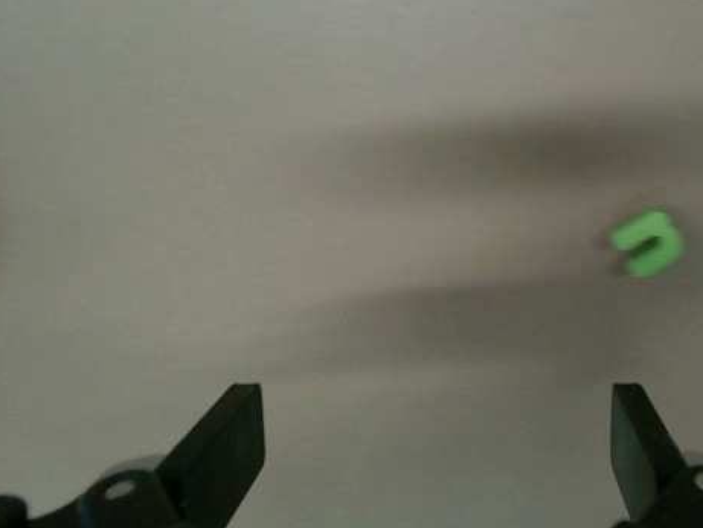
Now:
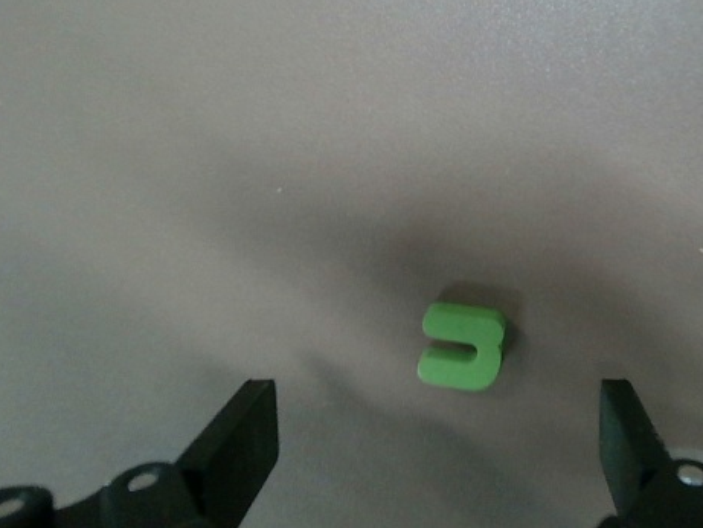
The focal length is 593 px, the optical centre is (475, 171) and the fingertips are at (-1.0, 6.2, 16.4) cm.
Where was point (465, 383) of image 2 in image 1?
[667, 261]
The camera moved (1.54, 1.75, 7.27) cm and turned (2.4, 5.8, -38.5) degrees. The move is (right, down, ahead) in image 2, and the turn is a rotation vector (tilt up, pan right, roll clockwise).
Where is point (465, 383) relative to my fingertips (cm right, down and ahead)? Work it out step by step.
In image 1: (667, 261)
Lens distortion: small
Without the rotation = (667, 261) rotated by (-2.4, -5.8, 38.5) degrees = (505, 363)
Disparity in x = 505 - 465 = 40 px
Pixels from centre = 505 - 475 = 30 px
Depth = (focal length * move right - pixels from centre * move ahead) / disparity = (593 * 1.54 - 30 * 7.27) / 40 = (913.22 - 218.1) / 40 = 695.12 / 40 = 17.4 cm
Right of the camera = (x - centre x) * depth / focal length = (465 - 475) * 17.4 / 593 = -0.3 cm
Down from the camera = (y - centre y) * depth / focal length = (383 - 171) * 17.4 / 593 = 6.2 cm
Offset = (right, down, depth) - fingertips = (-0.3, 6.2, 17.4) - (-1.0, 6.2, 16.4) = (0.7, 0.0, 1.0) cm
Between the fingers? maybe
